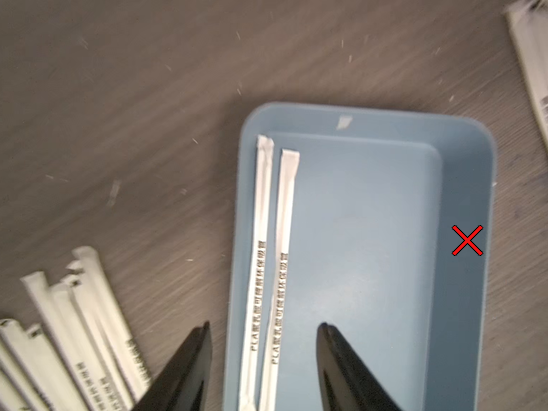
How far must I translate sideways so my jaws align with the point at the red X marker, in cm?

16.1 centimeters to the right, approximately.

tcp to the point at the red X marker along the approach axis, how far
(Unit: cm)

About 9.1 centimeters, forward only.

